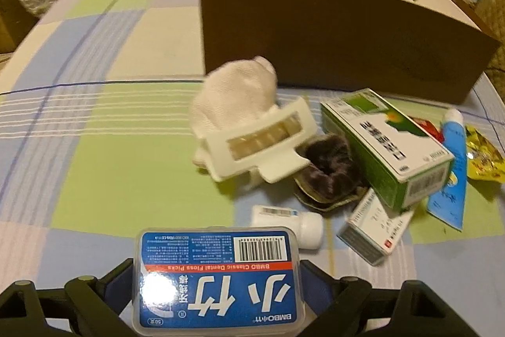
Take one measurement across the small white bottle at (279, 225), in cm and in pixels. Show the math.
Actual size ~ 4.8 cm
Endpoints: (251, 220), (323, 233)
Size in the image = sqrt((323 - 251)**2 + (233 - 220)**2) = 73 px
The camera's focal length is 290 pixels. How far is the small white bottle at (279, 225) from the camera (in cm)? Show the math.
Depth = focal length * actual size / size in the image = 290 * 4.8 / 73 = 19.1 cm
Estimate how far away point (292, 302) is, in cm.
11.9
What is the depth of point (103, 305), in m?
0.079
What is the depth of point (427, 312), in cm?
7.0
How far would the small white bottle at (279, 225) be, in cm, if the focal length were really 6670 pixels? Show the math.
Depth = focal length * actual size / size in the image = 6670 * 4.8 / 73 = 438.6 cm
